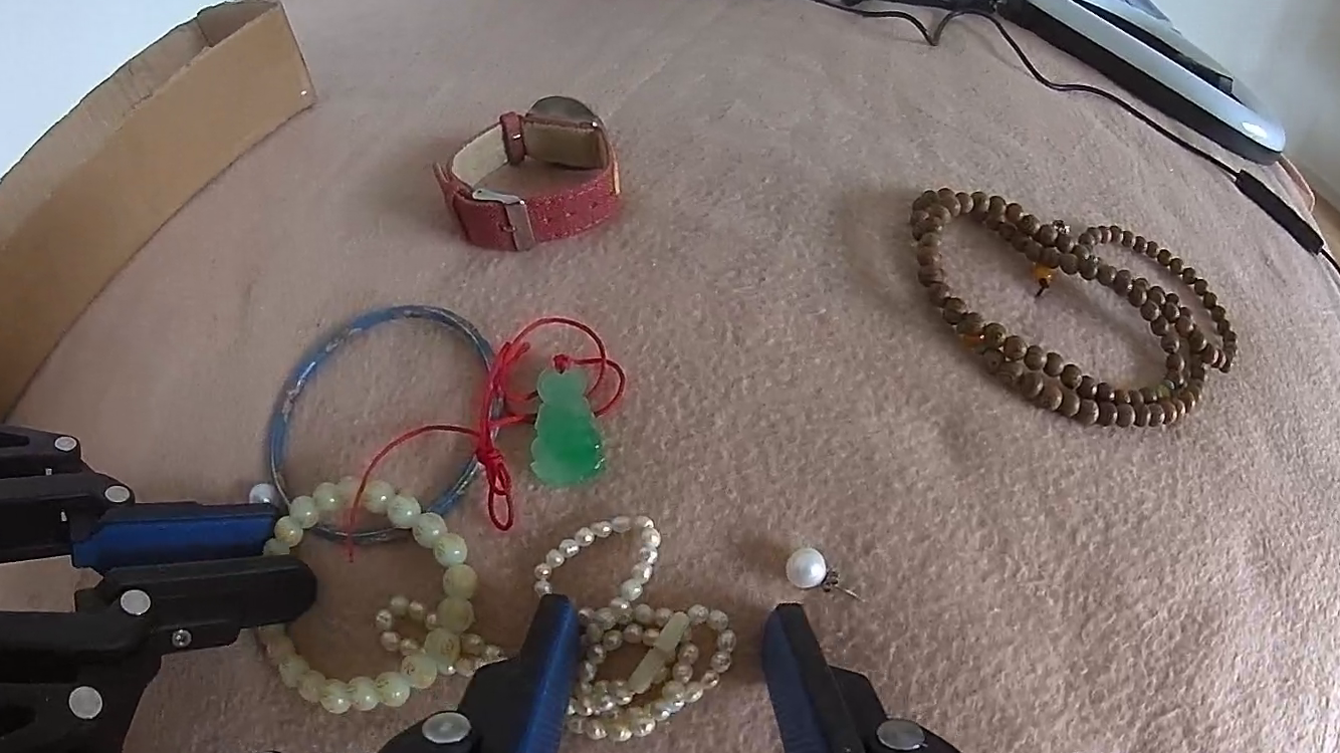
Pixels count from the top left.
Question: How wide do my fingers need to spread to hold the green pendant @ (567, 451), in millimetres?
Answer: The green pendant @ (567, 451): about 15 millimetres.

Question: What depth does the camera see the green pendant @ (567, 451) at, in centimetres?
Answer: Around 14.0 centimetres.

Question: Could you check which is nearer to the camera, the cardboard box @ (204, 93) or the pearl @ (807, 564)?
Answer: The closer one is the pearl.

